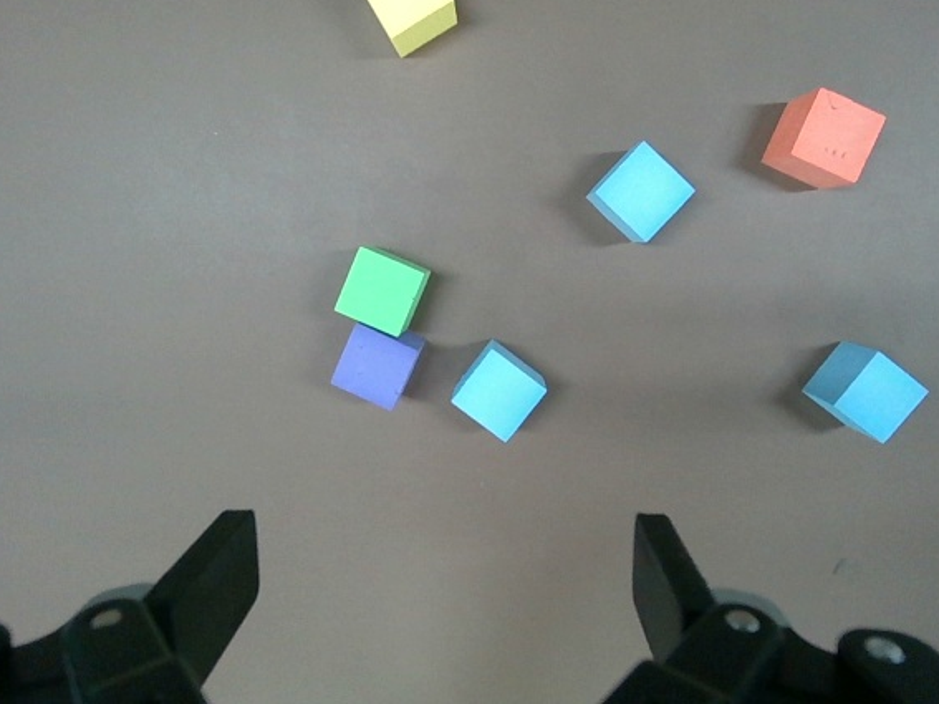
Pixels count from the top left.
Question: From the camera's view, does putting your hand on the right side of the light blue block located at column 643, row 191 and pushing move the light blue block located at column 643, row 191 toward the green cube located at column 383, row 290?
Answer: Yes.

Question: In a sideways sweep starting at the far right edge of the camera view, does the gripper line up with the purple block located at column 375, row 365 after or before its current spot?
Answer: After.

Question: In this photo, which way should my eyes move to go from the light blue block located at column 643, row 191 to the green cube located at column 383, row 290, right or left?
Answer: Left.

